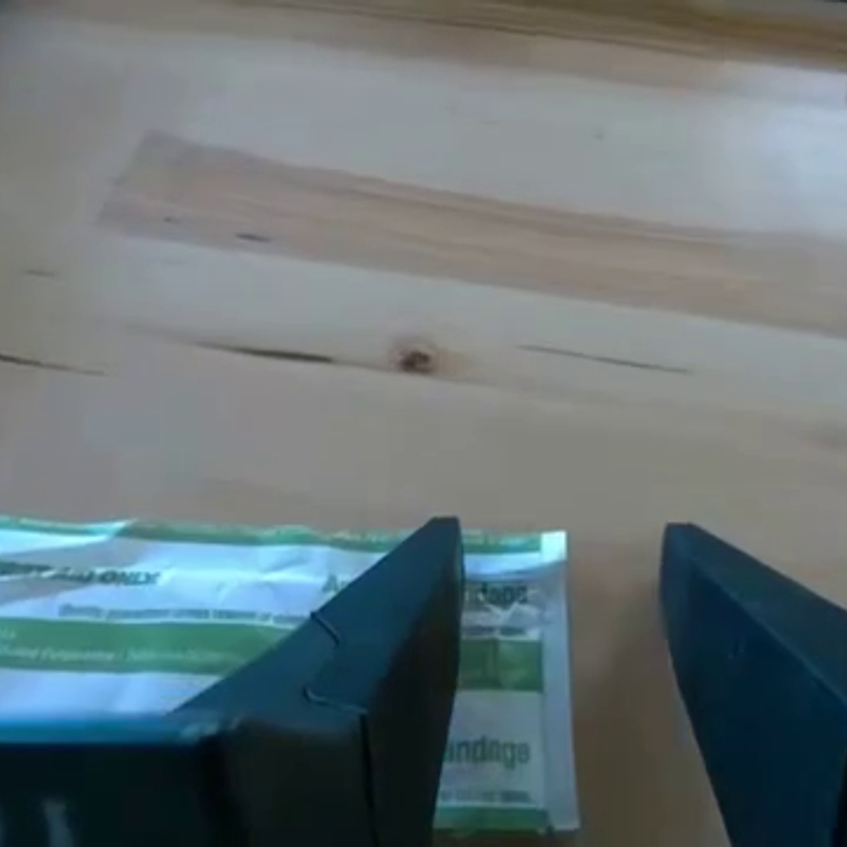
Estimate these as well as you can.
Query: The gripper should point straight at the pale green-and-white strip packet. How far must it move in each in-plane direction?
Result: 0.071 m left, 0.005 m down
